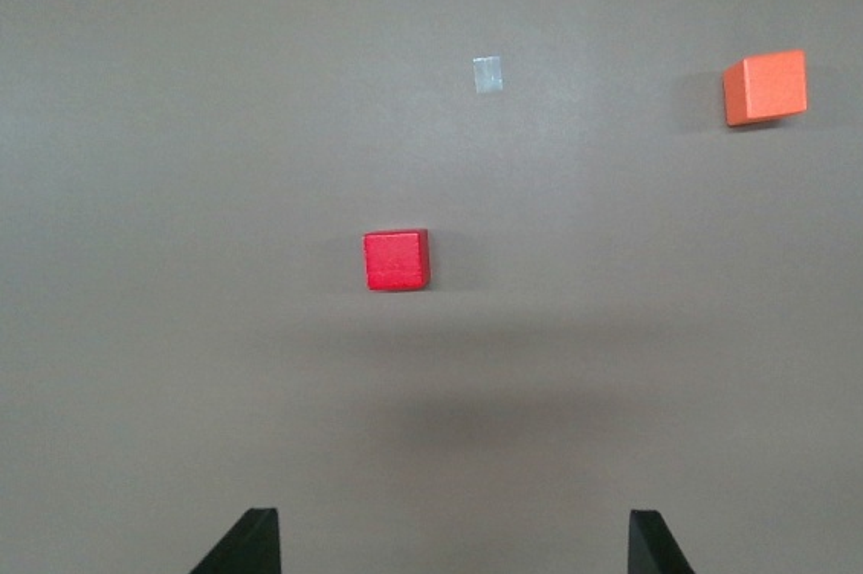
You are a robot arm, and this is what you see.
(1) Please report the left/right offset of the red block at x=394, y=254 from the gripper. Use a full sentence.
Solution: The TCP must translate sideways to align with the red block at x=394, y=254, by 0.076 m to the left.
(2) By how much should the gripper move forward to bring its tips level with the red block at x=394, y=254? Use a full sentence.
Solution: The forward offset of the red block at x=394, y=254 from the gripper's fingertips along the gripper's pointing direction is 0.357 m.
(3) how about the red block at x=394, y=254, up or down from the gripper axis in the gripper cam? Use a full sentence.
Solution: In the wrist camera frame, the gripper points at the red block at x=394, y=254 by going up.
